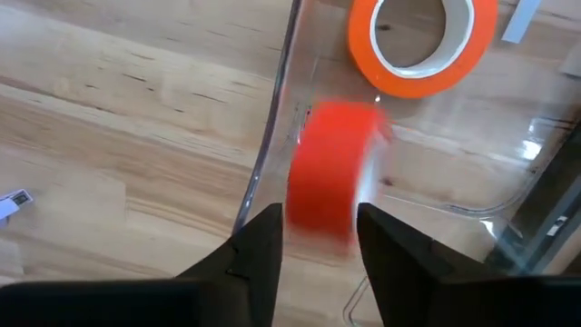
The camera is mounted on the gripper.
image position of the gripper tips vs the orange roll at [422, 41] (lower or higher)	lower
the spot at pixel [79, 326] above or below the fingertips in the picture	below
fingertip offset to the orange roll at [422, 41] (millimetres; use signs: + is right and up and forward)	[56, 62, 71]
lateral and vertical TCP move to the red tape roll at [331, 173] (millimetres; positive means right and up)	[2, 17]
